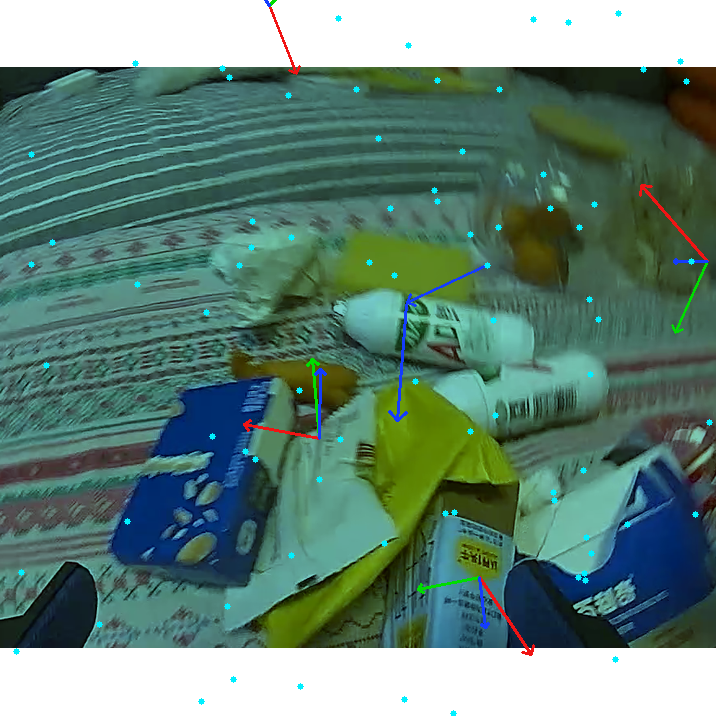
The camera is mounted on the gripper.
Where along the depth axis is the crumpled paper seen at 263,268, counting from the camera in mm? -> ~296mm
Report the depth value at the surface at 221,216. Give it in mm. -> ~382mm
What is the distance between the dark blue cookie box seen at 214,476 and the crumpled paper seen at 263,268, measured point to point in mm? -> ~147mm
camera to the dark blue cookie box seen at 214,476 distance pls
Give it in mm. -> ~188mm
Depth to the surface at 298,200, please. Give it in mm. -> ~422mm
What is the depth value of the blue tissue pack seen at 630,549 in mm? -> ~178mm
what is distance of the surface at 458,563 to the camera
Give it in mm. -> ~156mm
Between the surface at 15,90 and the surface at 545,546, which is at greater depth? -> the surface at 15,90
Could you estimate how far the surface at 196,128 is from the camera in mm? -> ~418mm
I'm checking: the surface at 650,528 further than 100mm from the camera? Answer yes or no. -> yes
